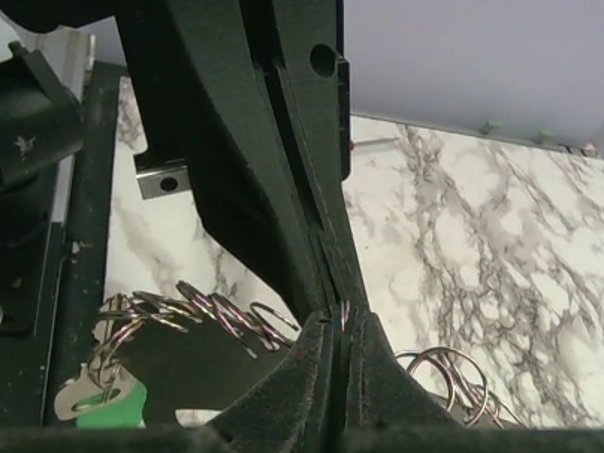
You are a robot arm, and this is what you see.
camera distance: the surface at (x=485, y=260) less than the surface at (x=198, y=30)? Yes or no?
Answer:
No
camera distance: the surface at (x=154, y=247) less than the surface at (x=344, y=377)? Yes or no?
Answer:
No
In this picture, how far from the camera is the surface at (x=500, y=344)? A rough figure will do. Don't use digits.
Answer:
Twenty-two inches
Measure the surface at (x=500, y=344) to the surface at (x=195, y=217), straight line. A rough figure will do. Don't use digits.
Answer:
Twelve inches
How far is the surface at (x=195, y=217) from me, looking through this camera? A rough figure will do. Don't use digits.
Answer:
Twenty-two inches
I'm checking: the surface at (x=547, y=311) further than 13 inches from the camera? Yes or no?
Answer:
Yes
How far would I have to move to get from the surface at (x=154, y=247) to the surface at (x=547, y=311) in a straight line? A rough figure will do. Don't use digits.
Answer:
Sixteen inches
